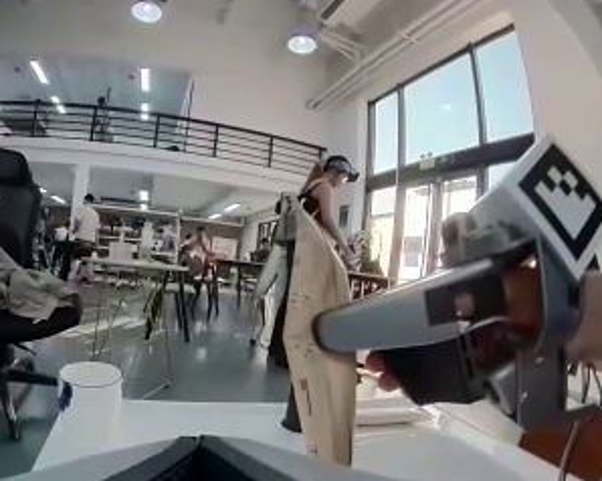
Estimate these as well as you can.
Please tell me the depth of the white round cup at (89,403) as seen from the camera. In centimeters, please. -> Close to 23.8 cm.
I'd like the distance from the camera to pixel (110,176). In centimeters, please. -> 573.3 cm, roughly.
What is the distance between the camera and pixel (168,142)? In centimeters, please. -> 603.2 cm or so.
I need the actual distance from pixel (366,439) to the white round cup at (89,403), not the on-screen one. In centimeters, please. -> Around 39.9 cm.
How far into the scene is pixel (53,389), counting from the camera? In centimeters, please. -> About 100.7 cm.
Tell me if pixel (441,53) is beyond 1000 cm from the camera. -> Nope
